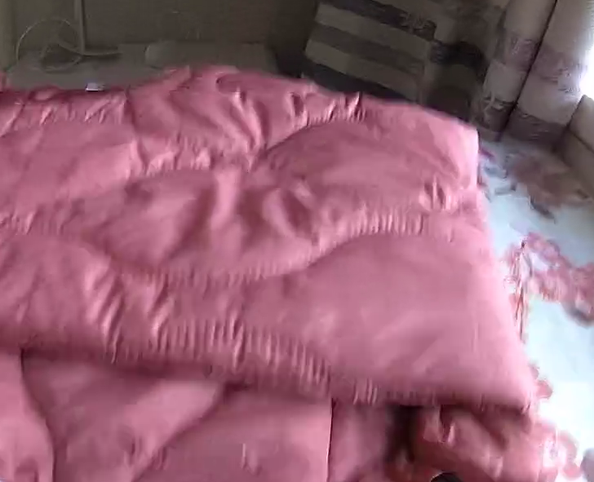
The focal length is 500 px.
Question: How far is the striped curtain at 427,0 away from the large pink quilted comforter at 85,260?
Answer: about 634mm

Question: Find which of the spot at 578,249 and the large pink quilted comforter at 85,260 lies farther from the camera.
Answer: the spot at 578,249

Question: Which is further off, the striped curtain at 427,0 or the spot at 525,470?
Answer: the striped curtain at 427,0

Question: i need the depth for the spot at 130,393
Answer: about 141mm

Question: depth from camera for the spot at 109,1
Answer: about 892mm

